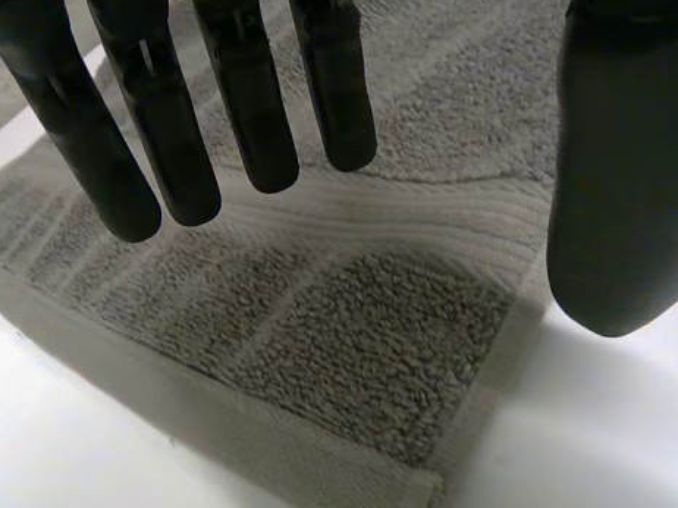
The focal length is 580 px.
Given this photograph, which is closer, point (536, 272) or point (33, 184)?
point (536, 272)

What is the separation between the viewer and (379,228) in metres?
0.18

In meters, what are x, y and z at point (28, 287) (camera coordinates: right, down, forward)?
(-0.145, 0.015, 0.262)

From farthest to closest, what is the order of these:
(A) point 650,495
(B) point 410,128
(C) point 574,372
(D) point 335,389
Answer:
(B) point 410,128 > (D) point 335,389 > (C) point 574,372 > (A) point 650,495

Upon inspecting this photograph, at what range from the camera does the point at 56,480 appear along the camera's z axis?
0.18 m

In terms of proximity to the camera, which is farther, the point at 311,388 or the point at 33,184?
the point at 33,184

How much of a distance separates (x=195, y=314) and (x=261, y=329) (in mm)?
32

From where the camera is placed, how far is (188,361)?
0.598 feet

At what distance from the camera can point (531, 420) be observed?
123 mm

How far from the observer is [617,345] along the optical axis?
4.95 inches

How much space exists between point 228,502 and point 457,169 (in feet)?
0.39

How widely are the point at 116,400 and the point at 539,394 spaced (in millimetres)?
135

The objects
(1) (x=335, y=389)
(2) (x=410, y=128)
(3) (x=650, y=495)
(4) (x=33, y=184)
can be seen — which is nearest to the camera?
(3) (x=650, y=495)

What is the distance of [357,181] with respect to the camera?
0.667 ft

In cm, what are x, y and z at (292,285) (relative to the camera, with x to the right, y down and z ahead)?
(-1.5, 1.0, 18.3)

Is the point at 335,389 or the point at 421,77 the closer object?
the point at 335,389

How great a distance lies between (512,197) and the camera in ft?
0.55

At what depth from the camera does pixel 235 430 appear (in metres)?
0.16

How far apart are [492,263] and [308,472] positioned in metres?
0.07

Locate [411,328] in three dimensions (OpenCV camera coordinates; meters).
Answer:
(0.019, 0.020, 0.153)

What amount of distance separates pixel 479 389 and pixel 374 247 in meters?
0.06

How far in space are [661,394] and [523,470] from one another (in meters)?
0.03

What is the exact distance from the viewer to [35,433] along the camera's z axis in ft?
0.64
